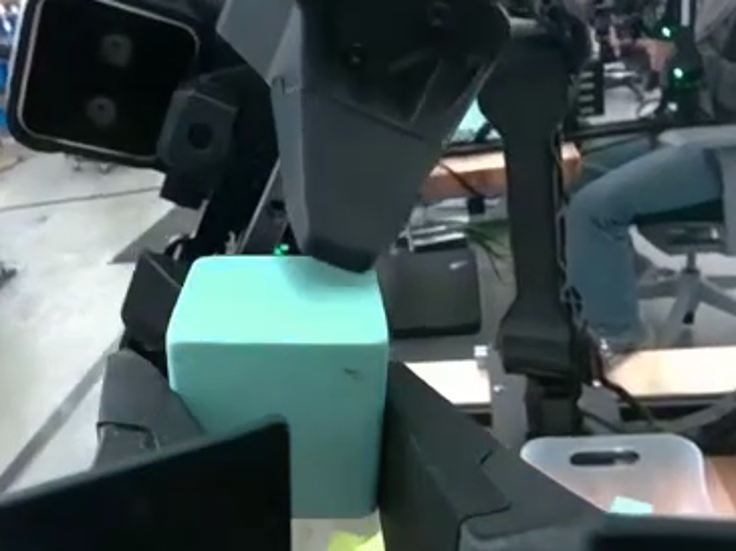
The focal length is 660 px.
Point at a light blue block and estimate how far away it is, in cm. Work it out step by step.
Pixel: (277, 336)
Edge pixels: (174, 387), (384, 387)
Apparent size = 384 − 174 = 210 px
True size ≈ 2.9 cm
Distance = focal length × true size / apparent size = 660 × 2.9 / 210 = 9.1 cm
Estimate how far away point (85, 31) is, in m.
0.184
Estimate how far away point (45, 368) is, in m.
2.980
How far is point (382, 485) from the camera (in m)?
0.095
